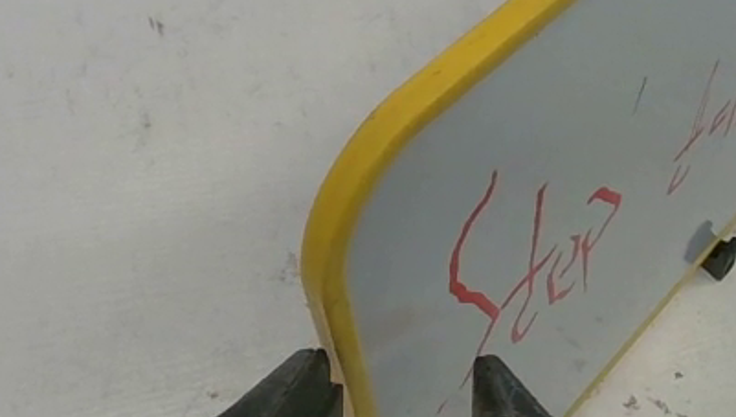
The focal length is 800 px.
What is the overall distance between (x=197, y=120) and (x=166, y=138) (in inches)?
0.75

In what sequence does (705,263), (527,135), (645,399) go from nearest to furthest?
1. (527,135)
2. (645,399)
3. (705,263)

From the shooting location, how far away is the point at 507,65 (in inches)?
5.46

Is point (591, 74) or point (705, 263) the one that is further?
point (705, 263)

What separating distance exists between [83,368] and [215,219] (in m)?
0.095

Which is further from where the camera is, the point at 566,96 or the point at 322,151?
the point at 322,151

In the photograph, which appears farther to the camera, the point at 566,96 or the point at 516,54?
the point at 566,96

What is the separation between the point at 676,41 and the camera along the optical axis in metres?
0.200

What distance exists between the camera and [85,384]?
36.5cm

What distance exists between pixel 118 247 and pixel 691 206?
0.874 ft

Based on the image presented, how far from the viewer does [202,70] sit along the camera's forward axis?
44.3cm

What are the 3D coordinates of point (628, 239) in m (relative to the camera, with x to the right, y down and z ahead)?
(0.093, 0.011, 0.275)

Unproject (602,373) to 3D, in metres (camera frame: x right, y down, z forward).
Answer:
(0.120, 0.084, 0.393)

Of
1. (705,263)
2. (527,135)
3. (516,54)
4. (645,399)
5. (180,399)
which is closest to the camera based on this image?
(516,54)

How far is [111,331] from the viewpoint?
377 mm

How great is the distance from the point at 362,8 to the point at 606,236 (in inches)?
10.62

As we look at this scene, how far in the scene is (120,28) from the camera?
446 millimetres

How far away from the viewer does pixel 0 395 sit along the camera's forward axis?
14.11 inches

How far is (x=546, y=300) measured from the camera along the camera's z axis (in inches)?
9.36

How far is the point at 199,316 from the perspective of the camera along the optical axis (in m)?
0.386

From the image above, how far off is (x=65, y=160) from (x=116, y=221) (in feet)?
0.136

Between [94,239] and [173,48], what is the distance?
0.382ft

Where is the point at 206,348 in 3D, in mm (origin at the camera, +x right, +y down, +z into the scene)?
(-76, 67, 380)
